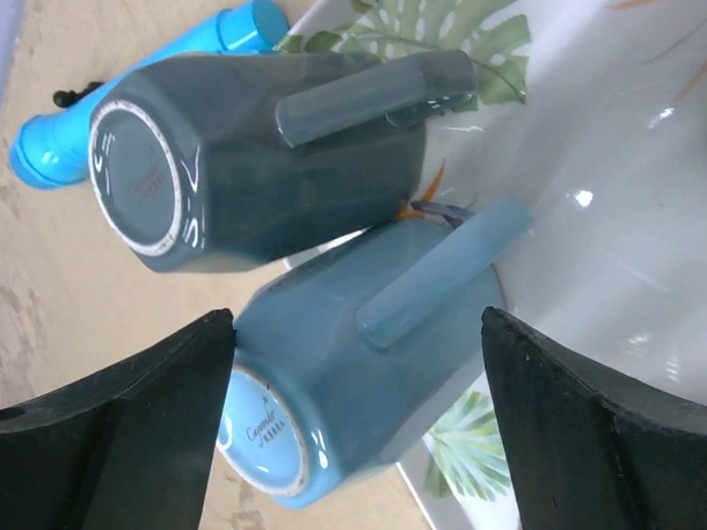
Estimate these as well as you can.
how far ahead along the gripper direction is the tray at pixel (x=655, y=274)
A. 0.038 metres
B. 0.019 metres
A.
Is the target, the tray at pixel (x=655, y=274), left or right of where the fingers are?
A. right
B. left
A.
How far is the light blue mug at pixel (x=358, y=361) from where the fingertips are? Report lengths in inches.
0.2 inches.
